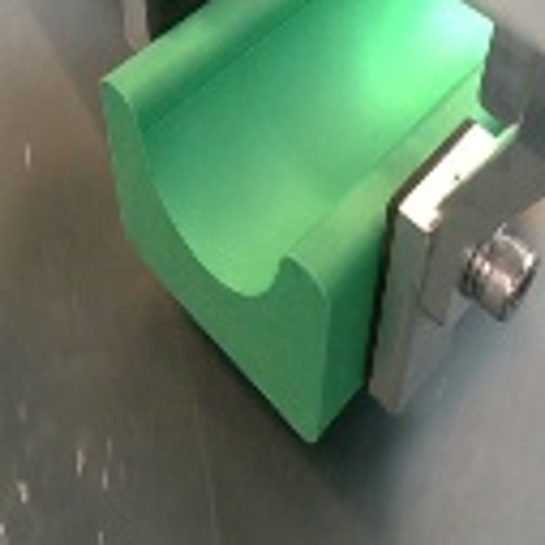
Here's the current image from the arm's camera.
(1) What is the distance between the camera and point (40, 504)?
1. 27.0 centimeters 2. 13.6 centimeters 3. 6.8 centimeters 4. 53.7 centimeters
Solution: 2
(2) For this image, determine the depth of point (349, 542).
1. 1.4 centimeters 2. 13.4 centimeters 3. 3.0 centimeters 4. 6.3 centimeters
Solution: 2
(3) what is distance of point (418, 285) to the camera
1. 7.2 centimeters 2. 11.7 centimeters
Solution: 2
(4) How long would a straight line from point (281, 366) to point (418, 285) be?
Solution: 3.2 centimeters
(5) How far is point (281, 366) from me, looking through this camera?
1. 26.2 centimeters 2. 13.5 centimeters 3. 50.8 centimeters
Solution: 2
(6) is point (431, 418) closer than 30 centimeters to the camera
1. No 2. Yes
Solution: 2
